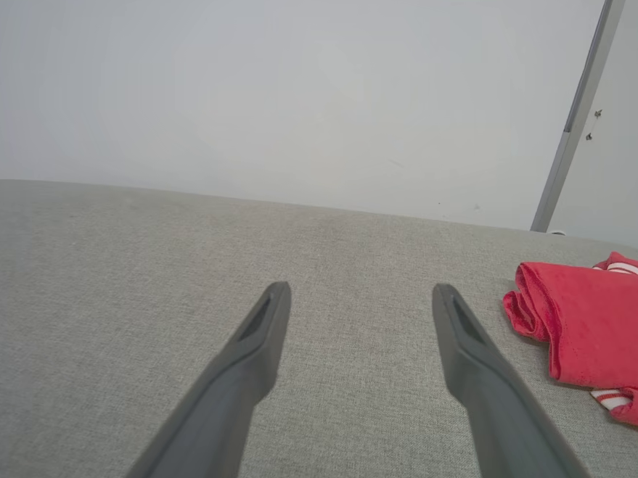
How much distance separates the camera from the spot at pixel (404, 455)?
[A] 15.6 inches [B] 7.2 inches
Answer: B
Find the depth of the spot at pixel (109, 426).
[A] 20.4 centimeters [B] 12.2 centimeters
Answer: A
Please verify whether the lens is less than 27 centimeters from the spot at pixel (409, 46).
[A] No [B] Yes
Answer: A
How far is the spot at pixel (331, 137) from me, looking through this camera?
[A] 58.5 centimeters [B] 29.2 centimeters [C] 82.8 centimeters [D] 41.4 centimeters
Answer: A
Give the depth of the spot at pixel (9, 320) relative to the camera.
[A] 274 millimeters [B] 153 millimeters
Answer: A
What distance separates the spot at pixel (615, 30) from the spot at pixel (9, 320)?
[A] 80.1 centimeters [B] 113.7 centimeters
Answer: A
